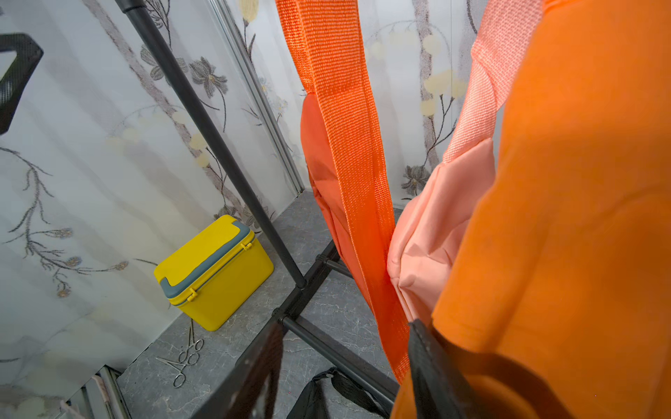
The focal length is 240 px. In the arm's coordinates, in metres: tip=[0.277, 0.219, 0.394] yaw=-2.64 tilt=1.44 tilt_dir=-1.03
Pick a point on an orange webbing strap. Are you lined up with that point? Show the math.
Orange webbing strap: pixel (341, 76)
Spot straight below the gripper: below the image
Error right in the image ≈ 0.021 m
Error up in the image ≈ 0.103 m
Image right, in the arm's axes = (cos(yaw), sin(yaw)) = (cos(-2.64), sin(-2.64)) = (-0.877, -0.481)
Image up, in the arm's axes = (-sin(yaw), cos(yaw)) = (0.481, -0.877)
Move = error right × image right + error up × image up = 0.021 × (-0.877, -0.481) + 0.103 × (0.481, -0.877) = (0.031, -0.100) m
Goal = tip + move = (0.277, 0.219) + (0.031, -0.100) = (0.308, 0.119) m
Length of the move = √(0.031² + (-0.100)²) = 0.105 m
Lined up (within 0.02 m)? 0.105 ≥ 0.02, so no
